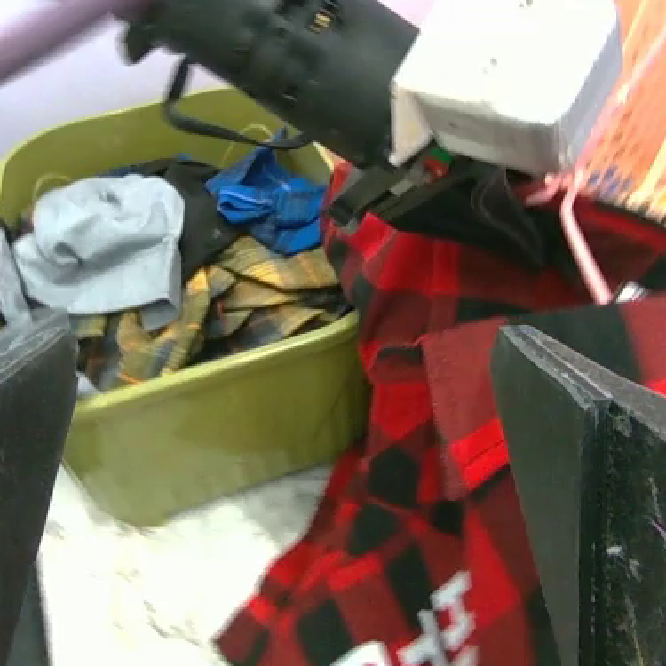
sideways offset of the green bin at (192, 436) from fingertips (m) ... 0.07 to the left
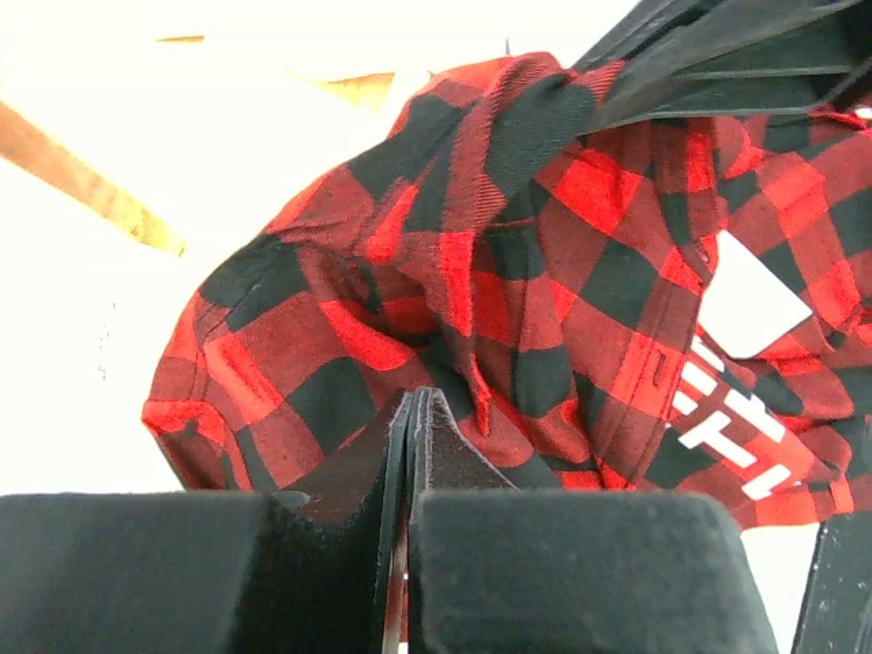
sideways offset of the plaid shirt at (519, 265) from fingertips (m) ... 0.04 to the right
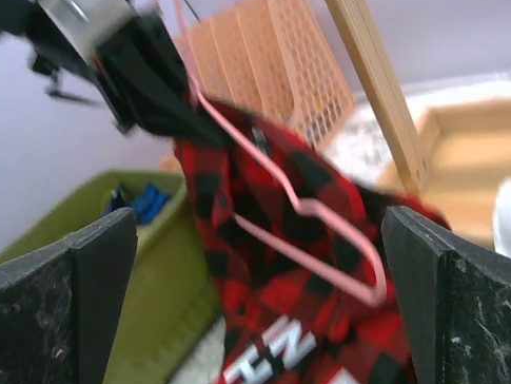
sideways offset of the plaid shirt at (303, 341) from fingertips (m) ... 0.03 to the right
